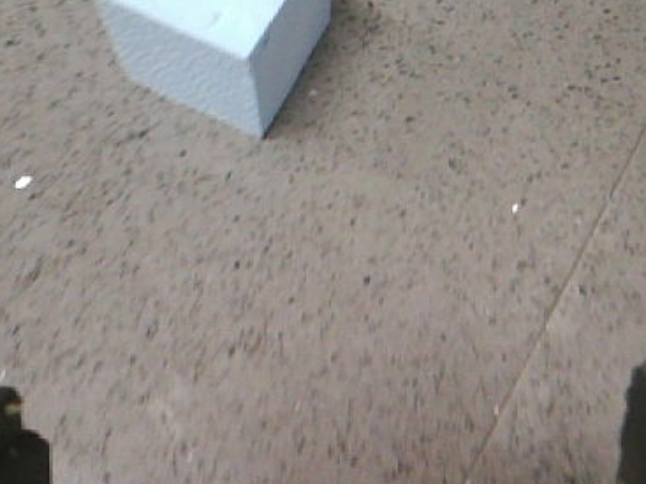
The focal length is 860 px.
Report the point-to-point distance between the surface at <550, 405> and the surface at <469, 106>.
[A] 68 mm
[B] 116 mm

B

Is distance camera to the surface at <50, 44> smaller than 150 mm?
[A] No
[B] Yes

A

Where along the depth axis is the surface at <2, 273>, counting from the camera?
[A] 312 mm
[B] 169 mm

A

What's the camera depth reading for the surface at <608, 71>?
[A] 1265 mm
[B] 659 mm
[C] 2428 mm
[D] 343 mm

D

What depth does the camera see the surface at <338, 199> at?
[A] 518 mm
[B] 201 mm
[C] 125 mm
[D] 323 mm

D

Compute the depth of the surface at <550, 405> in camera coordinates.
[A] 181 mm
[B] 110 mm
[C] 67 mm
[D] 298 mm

D

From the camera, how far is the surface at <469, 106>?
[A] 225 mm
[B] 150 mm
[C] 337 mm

C

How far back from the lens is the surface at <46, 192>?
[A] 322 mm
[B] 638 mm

A

